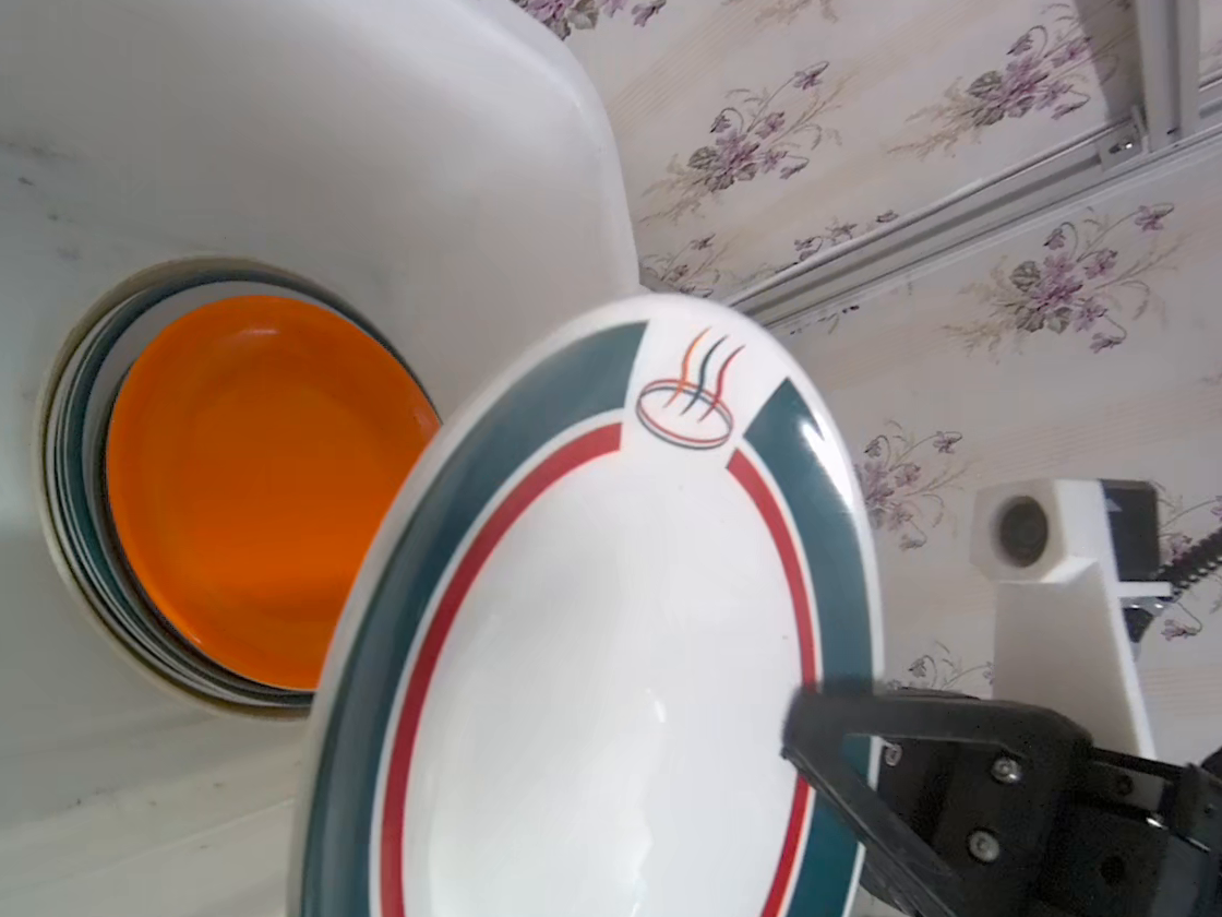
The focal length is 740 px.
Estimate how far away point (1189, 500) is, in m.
0.600
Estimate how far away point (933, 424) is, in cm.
72.4
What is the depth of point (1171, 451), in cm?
60.8
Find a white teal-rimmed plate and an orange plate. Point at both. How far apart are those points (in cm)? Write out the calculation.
White teal-rimmed plate: pixel (576, 871), depth ≈ 16.9 cm
Orange plate: pixel (271, 430), depth ≈ 29.8 cm
Difference in the image plane ≈ 16.7 cm
Depth difference = 29.8 - 16.9 = 12.9 cm
Straight-line distance = √(difference in the image plane² + depth difference²) = √(16.7² + 12.9²) = 21.1 cm
